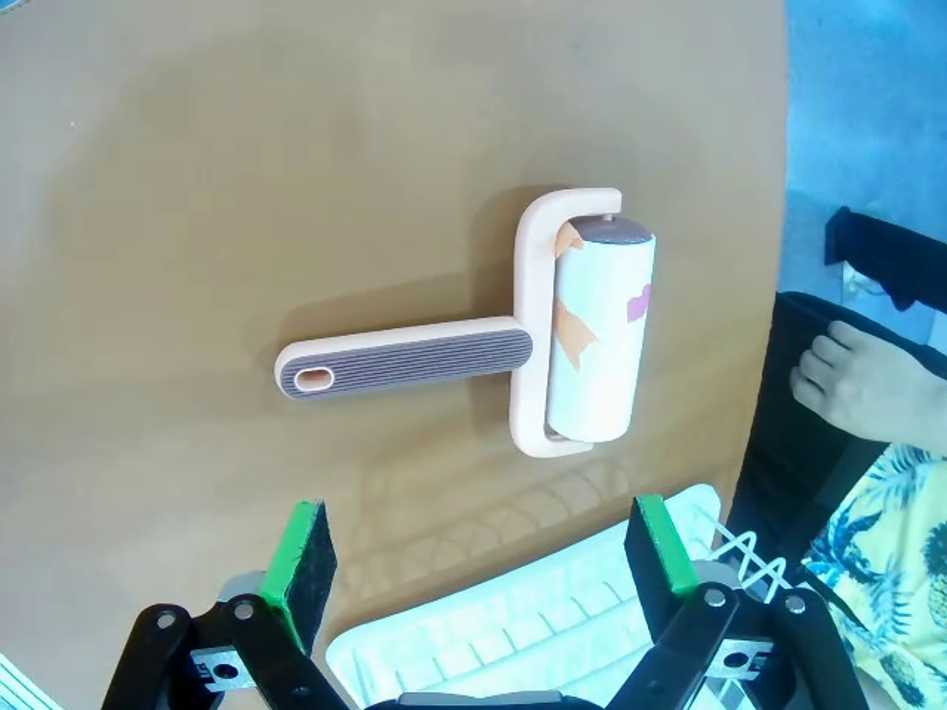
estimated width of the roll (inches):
1.6
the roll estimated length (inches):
4.2
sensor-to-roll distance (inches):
8.4
